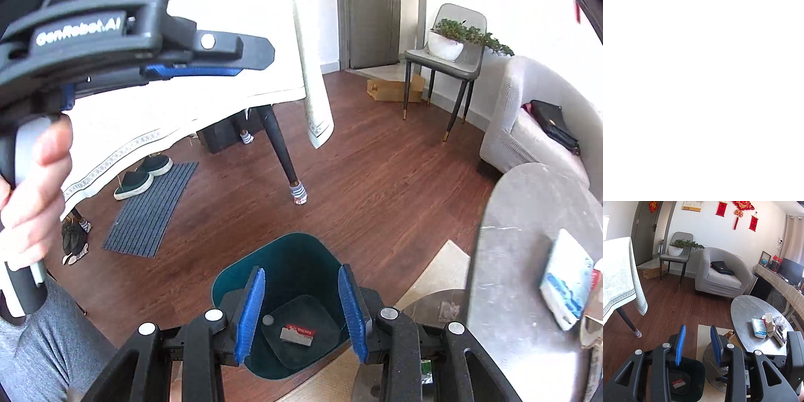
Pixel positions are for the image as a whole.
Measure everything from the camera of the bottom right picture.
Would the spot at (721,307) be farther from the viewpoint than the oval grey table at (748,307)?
yes
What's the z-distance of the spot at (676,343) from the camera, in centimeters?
8.4 centimeters
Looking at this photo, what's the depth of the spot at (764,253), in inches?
56.0 inches
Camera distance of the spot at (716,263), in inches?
55.2 inches
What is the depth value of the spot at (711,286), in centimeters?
118.5 centimeters
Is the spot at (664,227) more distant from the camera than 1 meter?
yes
